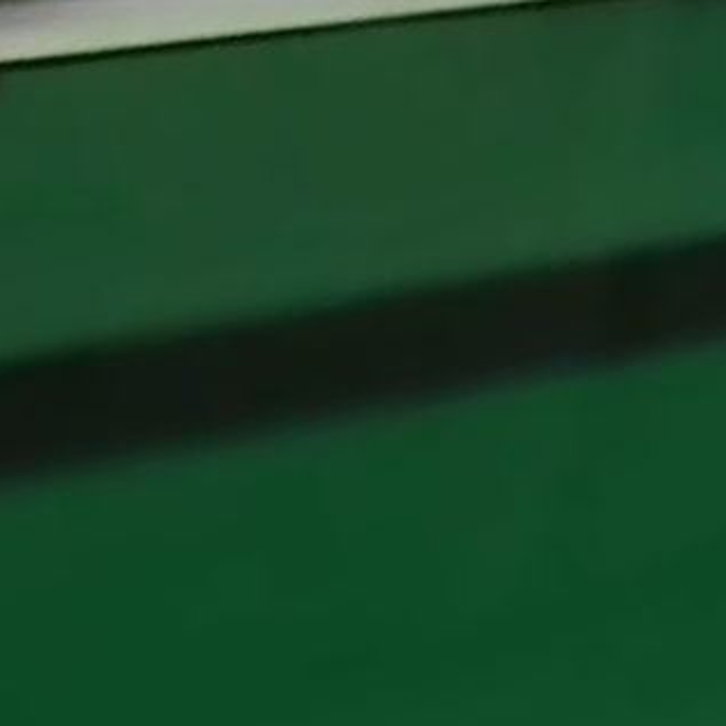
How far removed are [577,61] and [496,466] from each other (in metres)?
0.18

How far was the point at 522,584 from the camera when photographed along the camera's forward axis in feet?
2.36

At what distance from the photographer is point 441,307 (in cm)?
75.0

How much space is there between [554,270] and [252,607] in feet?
0.65

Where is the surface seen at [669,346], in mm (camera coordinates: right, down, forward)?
(131, -7, 726)

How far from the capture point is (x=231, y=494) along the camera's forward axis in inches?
28.40

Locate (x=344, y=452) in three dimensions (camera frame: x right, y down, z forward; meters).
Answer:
(-0.008, 0.039, 0.733)

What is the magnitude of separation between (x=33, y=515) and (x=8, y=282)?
0.10 meters

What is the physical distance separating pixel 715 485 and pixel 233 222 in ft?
0.76

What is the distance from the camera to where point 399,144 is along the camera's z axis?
73.9 centimetres

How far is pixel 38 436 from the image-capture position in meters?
0.70

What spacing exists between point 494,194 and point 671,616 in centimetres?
19.8

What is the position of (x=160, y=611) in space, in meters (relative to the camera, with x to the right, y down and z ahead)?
(-0.084, 0.103, 0.700)

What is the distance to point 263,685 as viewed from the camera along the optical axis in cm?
70.4

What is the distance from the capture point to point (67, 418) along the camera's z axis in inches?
27.92

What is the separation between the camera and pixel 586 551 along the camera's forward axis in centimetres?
71.8

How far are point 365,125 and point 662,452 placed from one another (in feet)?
0.62

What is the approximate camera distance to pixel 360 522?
0.73 m
